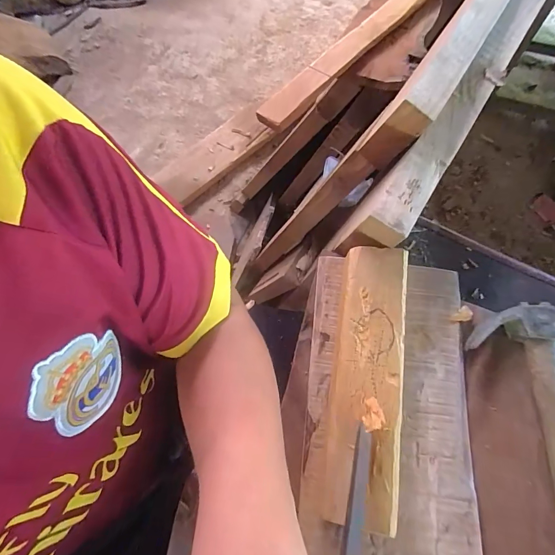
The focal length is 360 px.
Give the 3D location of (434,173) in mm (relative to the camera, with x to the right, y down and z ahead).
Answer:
(144, -98, 327)

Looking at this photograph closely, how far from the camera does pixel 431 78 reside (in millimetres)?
323

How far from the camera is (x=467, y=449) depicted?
319 mm

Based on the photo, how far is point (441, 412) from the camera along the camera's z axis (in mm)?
327

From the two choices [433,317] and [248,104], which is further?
[248,104]

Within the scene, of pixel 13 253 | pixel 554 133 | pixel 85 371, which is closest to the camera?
pixel 13 253

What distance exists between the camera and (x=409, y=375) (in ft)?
1.104

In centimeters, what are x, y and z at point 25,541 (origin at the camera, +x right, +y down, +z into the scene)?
(-16.1, 16.5, 23.6)

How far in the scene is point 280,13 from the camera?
160.2 cm

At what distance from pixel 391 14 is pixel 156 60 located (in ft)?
4.144

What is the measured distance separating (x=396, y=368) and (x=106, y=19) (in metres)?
1.869

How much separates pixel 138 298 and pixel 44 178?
3.51 inches

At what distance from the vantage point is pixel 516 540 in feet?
1.006

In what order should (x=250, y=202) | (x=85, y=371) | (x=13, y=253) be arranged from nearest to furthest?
(x=13, y=253)
(x=85, y=371)
(x=250, y=202)

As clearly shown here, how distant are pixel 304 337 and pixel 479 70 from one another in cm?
33.2

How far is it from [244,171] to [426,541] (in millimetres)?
1160

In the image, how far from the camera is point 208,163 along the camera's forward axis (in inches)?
47.51

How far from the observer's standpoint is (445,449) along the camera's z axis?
12.49 inches

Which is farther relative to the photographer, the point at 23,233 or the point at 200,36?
the point at 200,36

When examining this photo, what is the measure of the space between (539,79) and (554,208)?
0.638 metres

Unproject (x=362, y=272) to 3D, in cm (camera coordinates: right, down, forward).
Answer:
(7.6, -0.7, 32.7)

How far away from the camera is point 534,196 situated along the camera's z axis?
4.007ft

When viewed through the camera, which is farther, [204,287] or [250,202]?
[250,202]
